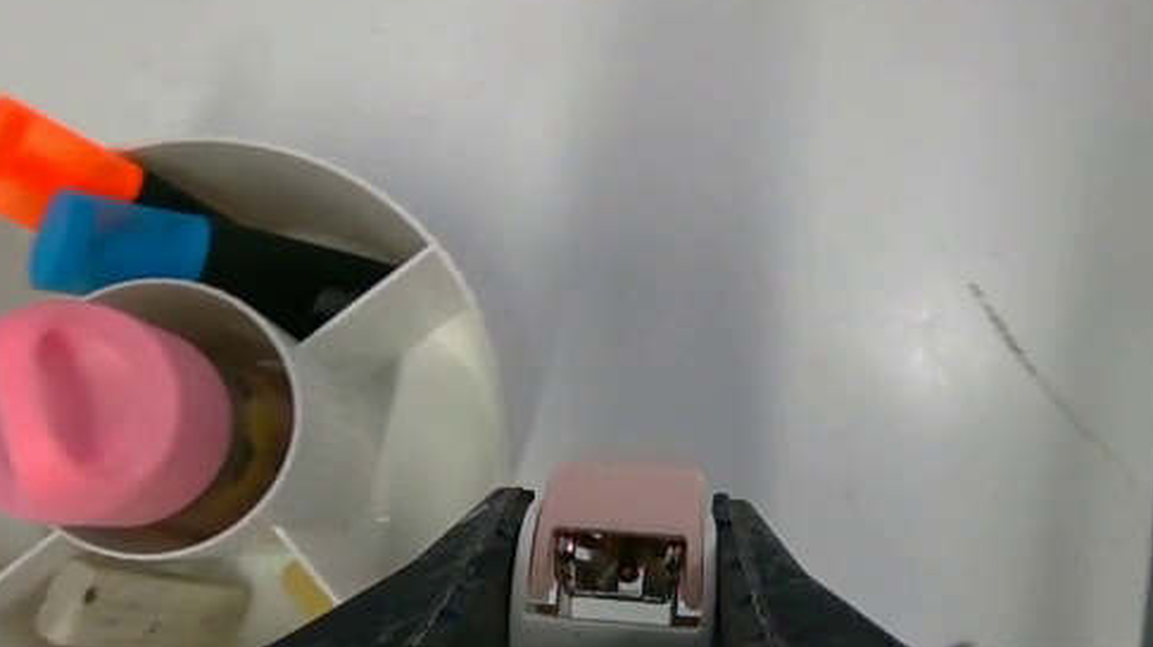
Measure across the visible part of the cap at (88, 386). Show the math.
Real span: about 4.1 cm
Endpoints: (83, 525), (92, 304)
Span in the image = sqrt((92 - 83)^2 + (525 - 304)^2) = 221 px
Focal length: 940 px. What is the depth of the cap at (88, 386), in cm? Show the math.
Depth = focal length * real span / span in the image = 940 * 4.1 / 221 = 17.4 cm
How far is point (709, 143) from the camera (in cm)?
34.9
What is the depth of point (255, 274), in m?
0.24
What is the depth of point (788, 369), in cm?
34.1
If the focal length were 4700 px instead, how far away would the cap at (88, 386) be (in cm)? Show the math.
Depth = focal length * real span / span in the image = 4700 * 4.1 / 221 = 87.2 cm
